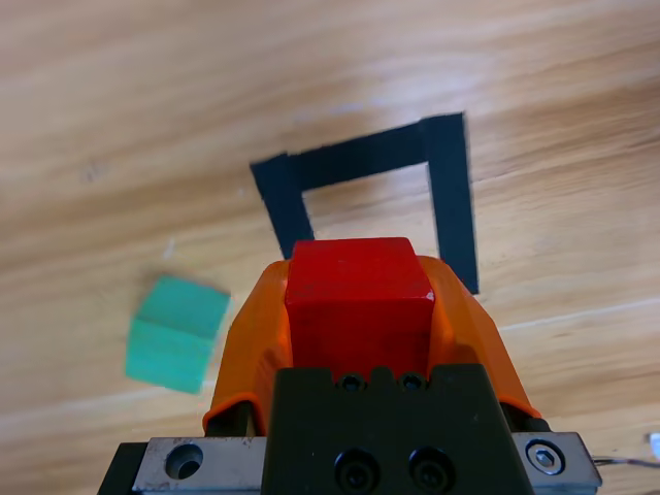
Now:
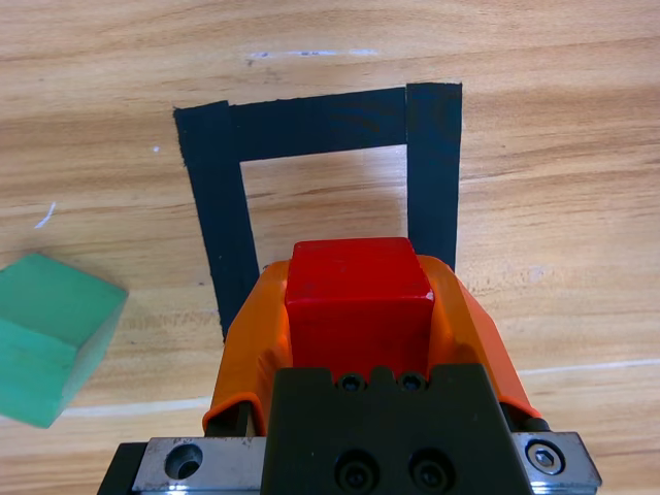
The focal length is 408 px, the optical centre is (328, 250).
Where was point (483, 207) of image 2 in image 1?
[494, 200]
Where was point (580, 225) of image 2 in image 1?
[576, 202]
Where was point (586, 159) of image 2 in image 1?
[575, 152]
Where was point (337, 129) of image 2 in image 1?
[371, 159]
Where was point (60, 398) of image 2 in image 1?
[205, 373]
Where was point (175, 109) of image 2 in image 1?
[250, 163]
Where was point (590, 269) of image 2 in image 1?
[590, 235]
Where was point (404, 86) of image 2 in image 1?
[418, 121]
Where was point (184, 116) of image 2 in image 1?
[256, 167]
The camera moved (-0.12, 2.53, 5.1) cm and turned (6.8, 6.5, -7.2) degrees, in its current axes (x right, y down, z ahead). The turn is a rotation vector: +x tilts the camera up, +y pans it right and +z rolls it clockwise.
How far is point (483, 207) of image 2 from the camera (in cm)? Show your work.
Match in image 1: (494, 200)
Lens distortion: small
With the camera's turn undone = (494, 200) rotated by (-6.8, -6.5, 7.2) degrees = (443, 267)
Parallax in y = 267 − 207 = 60 px
Pixels from centre = 267 − 250 = 17 px
Depth = (focal length × move down − pixels from centre × move ahead) ÷ parallax = (408 × 2.53 − 17 × 5.1) ÷ 60 = (1032.24 − 86.7) ÷ 60 = 945.54 ÷ 60 = 15.8 cm
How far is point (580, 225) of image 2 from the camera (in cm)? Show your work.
Match in image 1: (576, 202)
Lens distortion: small
With the camera's turn undone = (576, 202) rotated by (-6.8, -6.5, 7.2) degrees = (517, 279)
Parallax in x = 517 − 580 = -63 px
Pixels from centre = 517 − 328 = 189 px
Depth = (focal length × move right − pixels from centre × move ahead) ÷ parallax = (408 × (-0.12) − 189 × 5.1) ÷ (-63) = (-48.96 − 963.9) ÷ (-63) = -1012.86 ÷ (-63) = 16.1 cm
